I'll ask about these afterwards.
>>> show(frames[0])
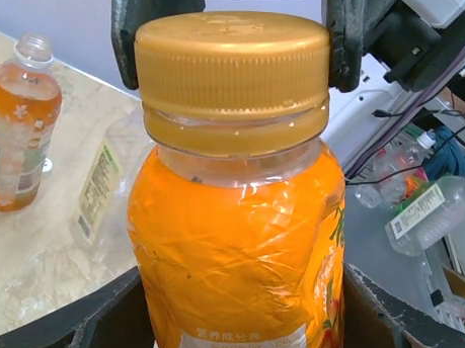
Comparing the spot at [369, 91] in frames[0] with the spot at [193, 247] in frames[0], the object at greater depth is the spot at [369, 91] in frames[0].
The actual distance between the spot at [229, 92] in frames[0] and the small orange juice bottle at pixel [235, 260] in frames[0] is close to 3.3 cm.
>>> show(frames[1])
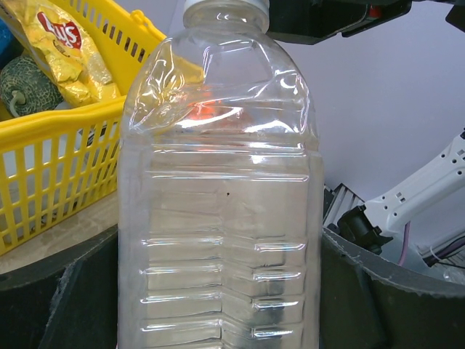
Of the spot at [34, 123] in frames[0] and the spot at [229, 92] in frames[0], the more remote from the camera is the spot at [34, 123] in frames[0].
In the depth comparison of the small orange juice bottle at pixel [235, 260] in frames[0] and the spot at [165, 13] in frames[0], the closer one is the small orange juice bottle at pixel [235, 260] in frames[0].
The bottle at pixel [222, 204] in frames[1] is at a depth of 9.6 cm.
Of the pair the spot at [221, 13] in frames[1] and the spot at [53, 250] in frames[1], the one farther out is the spot at [53, 250] in frames[1].
